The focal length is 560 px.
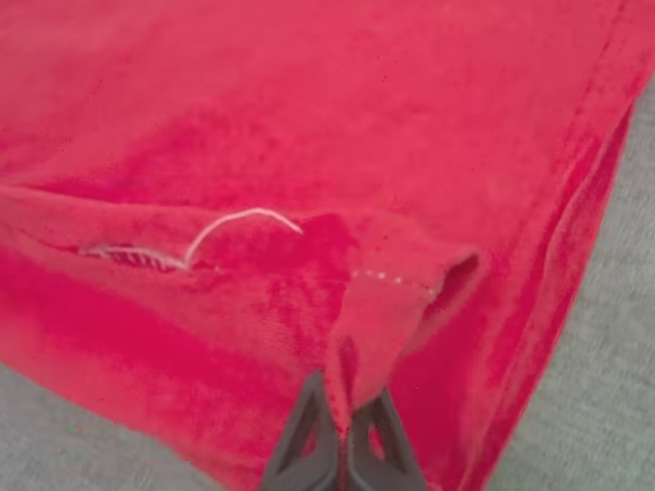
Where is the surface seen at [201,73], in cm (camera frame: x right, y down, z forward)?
(-4.1, -5.5, 18.7)

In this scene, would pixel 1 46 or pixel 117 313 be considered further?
pixel 1 46

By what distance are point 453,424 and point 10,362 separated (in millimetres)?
129

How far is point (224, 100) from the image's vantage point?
18.0 cm

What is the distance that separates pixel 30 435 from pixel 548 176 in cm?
16.3

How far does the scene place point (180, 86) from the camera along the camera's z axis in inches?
7.33

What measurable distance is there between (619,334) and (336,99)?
10.2cm

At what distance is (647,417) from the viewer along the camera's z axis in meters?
0.13

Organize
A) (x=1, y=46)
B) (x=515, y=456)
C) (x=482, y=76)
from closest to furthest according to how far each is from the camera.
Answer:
(x=515, y=456), (x=482, y=76), (x=1, y=46)

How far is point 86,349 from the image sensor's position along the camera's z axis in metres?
0.16

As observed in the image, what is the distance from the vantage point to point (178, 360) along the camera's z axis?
14.7 centimetres

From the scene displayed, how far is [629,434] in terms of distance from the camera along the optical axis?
0.13m

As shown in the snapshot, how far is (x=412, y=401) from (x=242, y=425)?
0.139 ft

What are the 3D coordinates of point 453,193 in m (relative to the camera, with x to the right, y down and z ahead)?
(0.034, -0.014, 0.152)

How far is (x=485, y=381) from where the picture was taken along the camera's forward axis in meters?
0.13

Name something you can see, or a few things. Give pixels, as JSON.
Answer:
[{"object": "loose white thread", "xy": [272, 215]}]

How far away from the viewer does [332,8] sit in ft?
0.61

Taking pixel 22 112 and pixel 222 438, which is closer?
pixel 222 438
